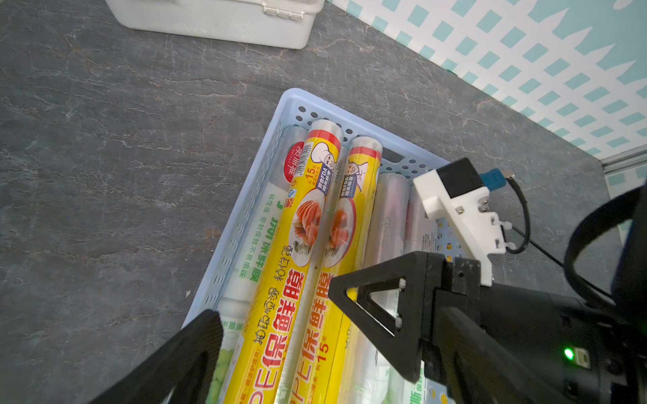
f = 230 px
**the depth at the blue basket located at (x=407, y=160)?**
About 28.7 cm

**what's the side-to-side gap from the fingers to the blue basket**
Right by 10.4 cm

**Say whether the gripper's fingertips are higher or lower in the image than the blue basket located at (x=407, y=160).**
Lower

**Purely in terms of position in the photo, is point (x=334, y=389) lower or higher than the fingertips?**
Lower

